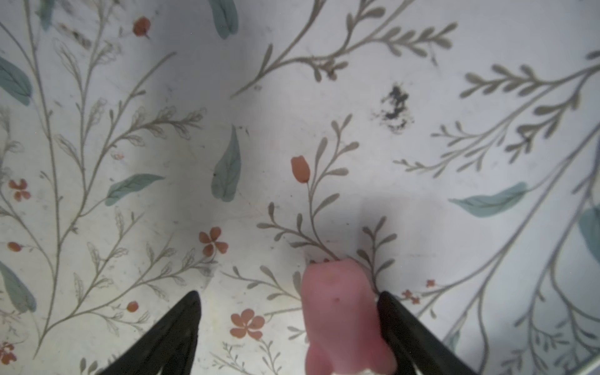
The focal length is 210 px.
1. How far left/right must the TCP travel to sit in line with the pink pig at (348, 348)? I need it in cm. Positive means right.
2.2
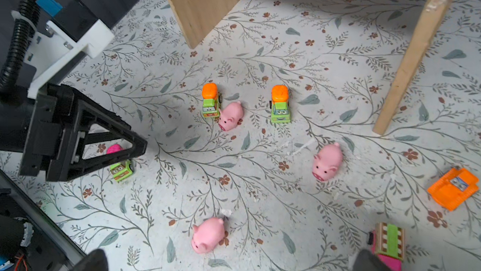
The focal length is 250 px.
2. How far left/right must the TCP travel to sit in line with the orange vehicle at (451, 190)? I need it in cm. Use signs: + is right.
24.4
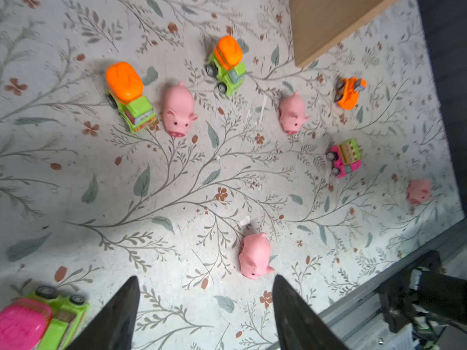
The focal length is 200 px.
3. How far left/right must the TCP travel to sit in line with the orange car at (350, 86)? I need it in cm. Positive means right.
23.4
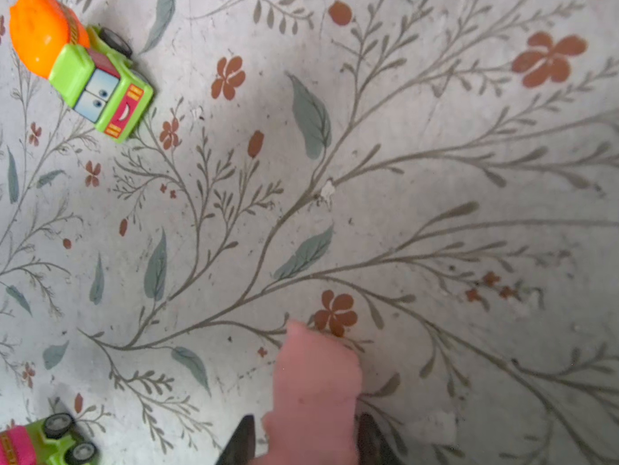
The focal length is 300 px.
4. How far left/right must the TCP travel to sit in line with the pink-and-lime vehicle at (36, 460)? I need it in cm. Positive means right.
-13.3
